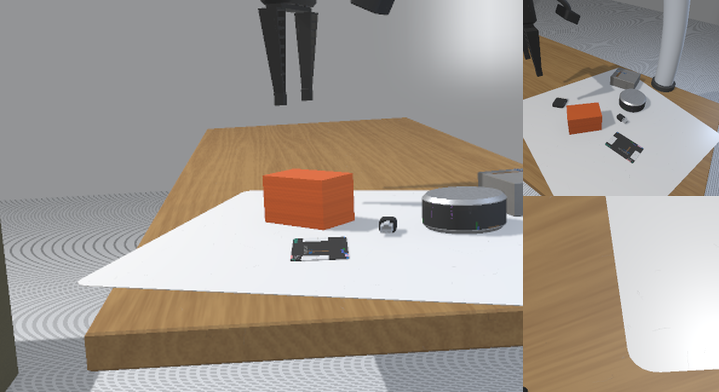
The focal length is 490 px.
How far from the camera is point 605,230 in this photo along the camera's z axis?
0.254 metres

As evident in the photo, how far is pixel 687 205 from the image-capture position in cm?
24.2

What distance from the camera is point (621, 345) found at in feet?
0.954

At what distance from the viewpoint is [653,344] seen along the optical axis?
0.943 ft

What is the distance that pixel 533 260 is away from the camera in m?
0.268

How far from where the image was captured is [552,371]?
1.001 ft
